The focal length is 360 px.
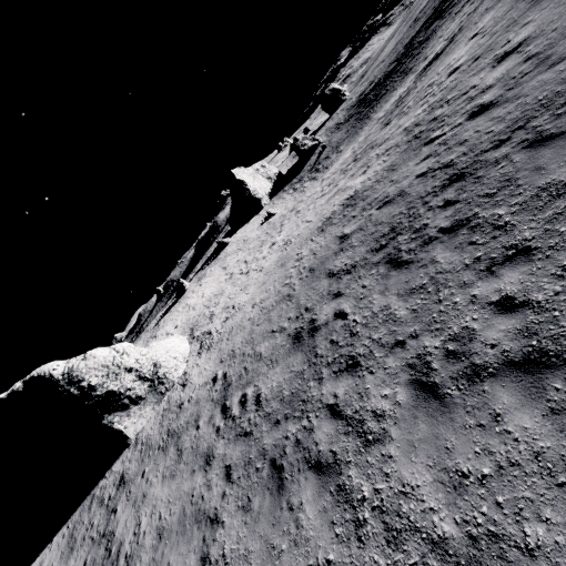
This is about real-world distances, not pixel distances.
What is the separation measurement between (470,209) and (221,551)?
30.9 feet

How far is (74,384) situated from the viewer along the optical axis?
1801 cm

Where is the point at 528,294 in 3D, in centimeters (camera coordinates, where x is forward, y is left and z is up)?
(540, -384, -17)

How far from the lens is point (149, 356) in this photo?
66.2 feet

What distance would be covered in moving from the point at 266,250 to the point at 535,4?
21059 mm

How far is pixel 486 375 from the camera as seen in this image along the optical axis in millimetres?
5260

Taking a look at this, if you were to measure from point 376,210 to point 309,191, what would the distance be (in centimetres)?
2991

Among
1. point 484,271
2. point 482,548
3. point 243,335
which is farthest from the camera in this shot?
point 243,335

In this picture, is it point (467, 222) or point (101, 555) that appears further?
point (101, 555)

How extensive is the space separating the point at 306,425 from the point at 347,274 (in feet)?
16.4

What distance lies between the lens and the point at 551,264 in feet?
17.6

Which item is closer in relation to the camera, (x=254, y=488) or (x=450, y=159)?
(x=254, y=488)

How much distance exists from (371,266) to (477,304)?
14.5 ft

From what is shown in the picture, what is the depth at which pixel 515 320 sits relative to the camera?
535 cm

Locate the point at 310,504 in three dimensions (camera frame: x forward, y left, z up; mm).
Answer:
(6803, -523, -4047)

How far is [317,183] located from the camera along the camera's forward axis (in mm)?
40646

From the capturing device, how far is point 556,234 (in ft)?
18.3

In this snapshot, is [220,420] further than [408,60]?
No

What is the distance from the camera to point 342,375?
27.4 ft

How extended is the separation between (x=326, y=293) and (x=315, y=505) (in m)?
6.50

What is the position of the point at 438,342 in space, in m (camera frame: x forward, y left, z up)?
(6.44, -2.86, -1.06)

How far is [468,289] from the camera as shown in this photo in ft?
21.5

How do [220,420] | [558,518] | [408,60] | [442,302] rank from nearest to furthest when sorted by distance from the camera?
[558,518], [442,302], [220,420], [408,60]
